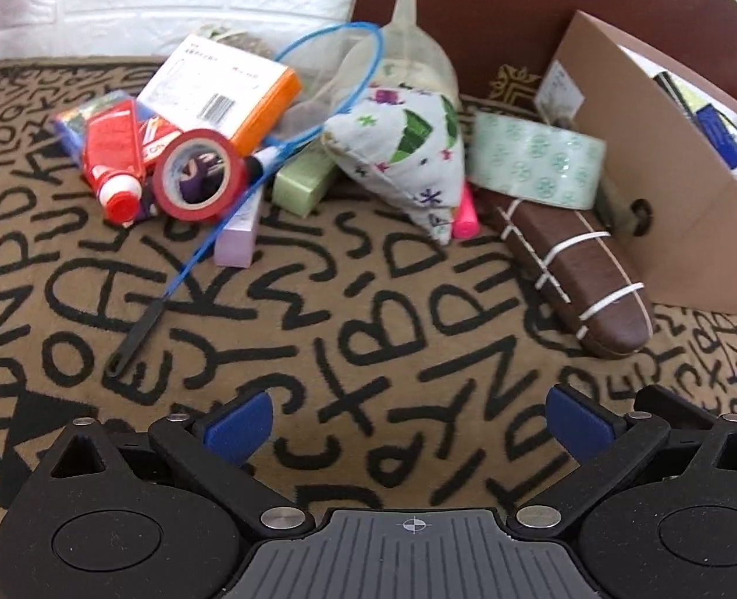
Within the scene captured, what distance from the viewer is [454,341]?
0.216 meters

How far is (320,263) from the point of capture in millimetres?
230

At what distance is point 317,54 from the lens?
0.249 meters

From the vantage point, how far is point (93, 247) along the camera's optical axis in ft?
0.655

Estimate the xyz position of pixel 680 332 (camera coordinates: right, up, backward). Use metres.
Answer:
(0.225, -0.026, -0.256)

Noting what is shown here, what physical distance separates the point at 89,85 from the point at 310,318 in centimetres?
31.5

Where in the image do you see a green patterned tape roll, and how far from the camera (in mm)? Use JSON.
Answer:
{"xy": [536, 160], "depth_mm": 229}

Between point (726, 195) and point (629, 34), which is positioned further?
point (629, 34)

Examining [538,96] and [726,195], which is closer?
[726,195]

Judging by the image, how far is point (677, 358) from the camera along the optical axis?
238 mm

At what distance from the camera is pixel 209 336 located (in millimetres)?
190

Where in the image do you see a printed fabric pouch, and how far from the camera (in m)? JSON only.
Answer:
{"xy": [399, 154], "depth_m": 0.209}

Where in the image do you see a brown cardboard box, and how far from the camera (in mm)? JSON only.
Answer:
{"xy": [702, 218], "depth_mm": 197}

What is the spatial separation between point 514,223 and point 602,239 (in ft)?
0.186

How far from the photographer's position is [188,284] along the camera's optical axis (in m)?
0.201

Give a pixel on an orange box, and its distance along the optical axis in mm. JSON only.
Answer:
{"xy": [225, 90], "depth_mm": 242}

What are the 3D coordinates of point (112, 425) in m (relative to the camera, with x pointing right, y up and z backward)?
(-0.107, -0.052, -0.153)

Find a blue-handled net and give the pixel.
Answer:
(137,336)

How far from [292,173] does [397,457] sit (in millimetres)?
156

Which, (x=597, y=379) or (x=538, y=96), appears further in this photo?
(x=538, y=96)

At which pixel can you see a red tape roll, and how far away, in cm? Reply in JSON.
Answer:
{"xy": [199, 174], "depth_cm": 20.5}

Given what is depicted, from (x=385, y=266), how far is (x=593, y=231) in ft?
0.422

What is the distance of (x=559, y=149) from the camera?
0.733 feet
